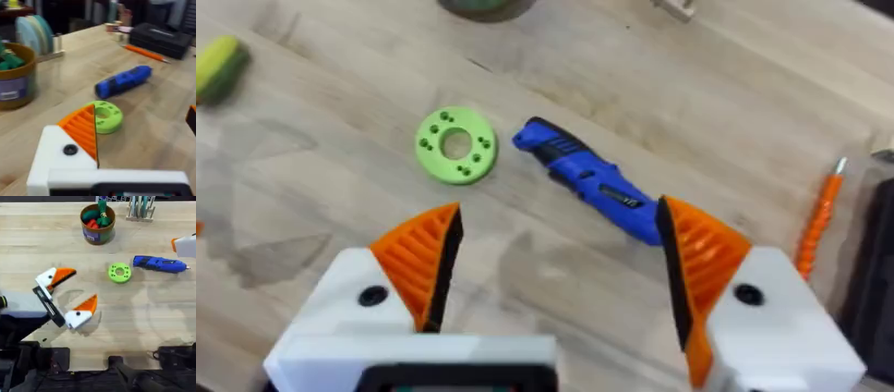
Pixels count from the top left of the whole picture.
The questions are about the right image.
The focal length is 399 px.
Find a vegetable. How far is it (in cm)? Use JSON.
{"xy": [218, 65], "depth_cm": 43.2}
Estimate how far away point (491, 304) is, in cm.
44.4
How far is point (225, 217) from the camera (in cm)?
43.8
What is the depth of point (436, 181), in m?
0.458
